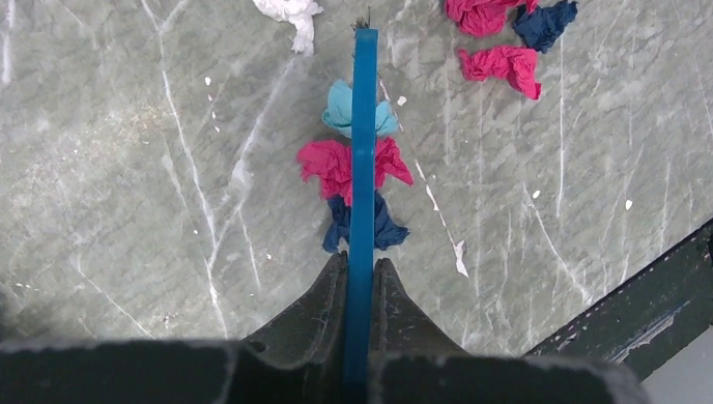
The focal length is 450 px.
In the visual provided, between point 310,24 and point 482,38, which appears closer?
point 310,24

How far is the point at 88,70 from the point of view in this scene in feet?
0.860

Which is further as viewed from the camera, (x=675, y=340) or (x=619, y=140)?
(x=675, y=340)

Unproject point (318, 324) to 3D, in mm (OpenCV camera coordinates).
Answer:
(-7, 24, 89)

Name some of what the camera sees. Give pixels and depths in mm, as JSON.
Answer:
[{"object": "thin blue brush", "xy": [364, 169], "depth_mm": 125}]

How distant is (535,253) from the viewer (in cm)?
37.7

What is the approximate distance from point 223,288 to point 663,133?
1.315 ft

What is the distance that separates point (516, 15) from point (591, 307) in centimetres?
27.3

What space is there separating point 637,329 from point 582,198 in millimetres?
166

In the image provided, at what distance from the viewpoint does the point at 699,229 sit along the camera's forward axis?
1.421 feet

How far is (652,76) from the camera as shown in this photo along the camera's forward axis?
377 millimetres

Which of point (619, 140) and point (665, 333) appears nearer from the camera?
point (619, 140)

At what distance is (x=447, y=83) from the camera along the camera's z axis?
12.76 inches

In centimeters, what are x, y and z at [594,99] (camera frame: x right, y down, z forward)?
(20.0, -8.6, 36.3)

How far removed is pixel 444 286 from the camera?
0.357 metres

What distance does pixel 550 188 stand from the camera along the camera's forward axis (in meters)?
0.368

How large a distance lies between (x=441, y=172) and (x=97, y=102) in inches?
8.95

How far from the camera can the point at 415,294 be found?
0.350m
